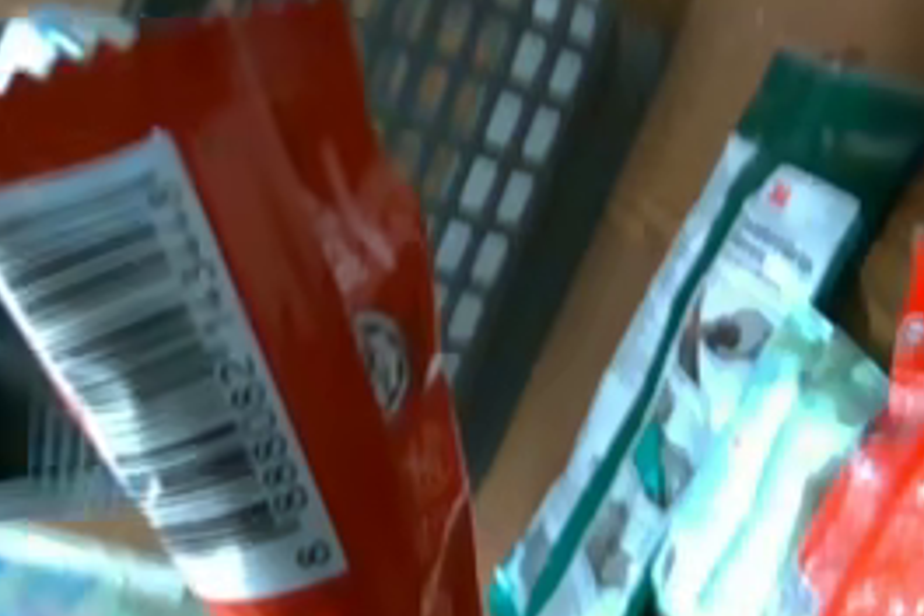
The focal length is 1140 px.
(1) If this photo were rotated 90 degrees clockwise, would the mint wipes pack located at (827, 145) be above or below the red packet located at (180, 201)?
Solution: below
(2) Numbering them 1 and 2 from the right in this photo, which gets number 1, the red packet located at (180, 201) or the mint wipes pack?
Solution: the mint wipes pack
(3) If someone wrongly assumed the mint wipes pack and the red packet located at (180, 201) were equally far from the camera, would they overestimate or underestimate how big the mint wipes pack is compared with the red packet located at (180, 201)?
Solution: underestimate
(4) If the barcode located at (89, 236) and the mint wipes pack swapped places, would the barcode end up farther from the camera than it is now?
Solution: yes
